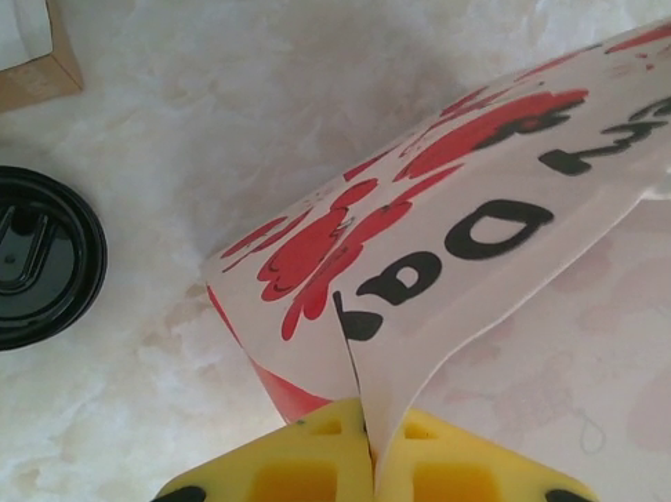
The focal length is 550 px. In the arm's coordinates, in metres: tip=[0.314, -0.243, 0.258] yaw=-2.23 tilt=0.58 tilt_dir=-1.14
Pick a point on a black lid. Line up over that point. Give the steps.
Black lid: at (24, 250)
Spot straight below the gripper: (257, 310)
Gap right in the picture ≈ -0.121 m
Gap up in the picture ≈ 0.034 m
Picture right, in the arm's axes = (cos(yaw), sin(yaw)) = (cos(-2.23), sin(-2.23)) = (-0.612, -0.790)
Picture up, in the arm's axes = (-sin(yaw), cos(yaw)) = (0.790, -0.612)
Move = gap right × picture right + gap up × picture up = -0.121 × (-0.612, -0.790) + 0.034 × (0.790, -0.612) = (0.101, 0.075) m
Target = tip + move = (0.314, -0.243) + (0.101, 0.075) = (0.415, -0.168) m
Length of the move = √(0.101² + 0.075²) = 0.126 m
Lined up to begin with (within 0.02 m)? 0.126 ≥ 0.02, so no
